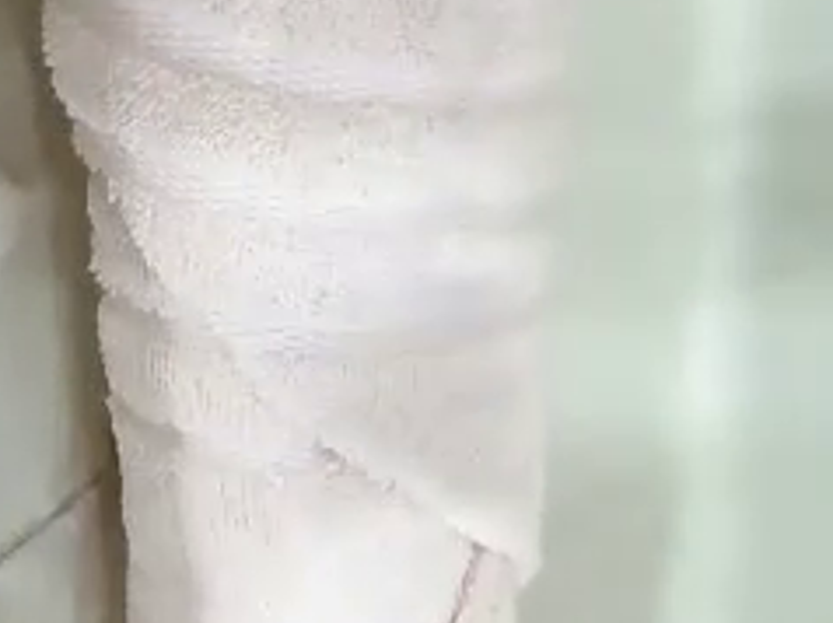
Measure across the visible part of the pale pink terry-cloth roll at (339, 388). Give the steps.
Physical span ≈ 6.8 cm
Edges: (110, 388), (540, 388)
Span in pixels = 540 − 110 = 430 px
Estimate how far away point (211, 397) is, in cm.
18.5
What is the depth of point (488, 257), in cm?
18.0
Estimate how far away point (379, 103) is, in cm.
16.3
